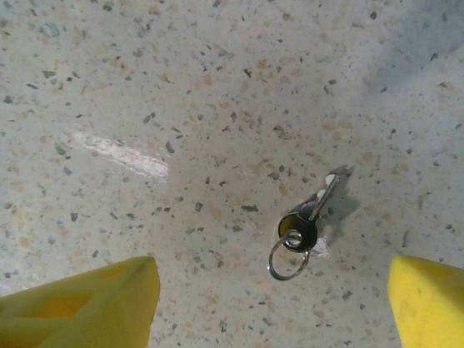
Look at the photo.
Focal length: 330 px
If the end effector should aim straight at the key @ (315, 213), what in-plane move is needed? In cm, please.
right: 1.5cm, then up: 0.4cm
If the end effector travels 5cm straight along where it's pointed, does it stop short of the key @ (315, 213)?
no
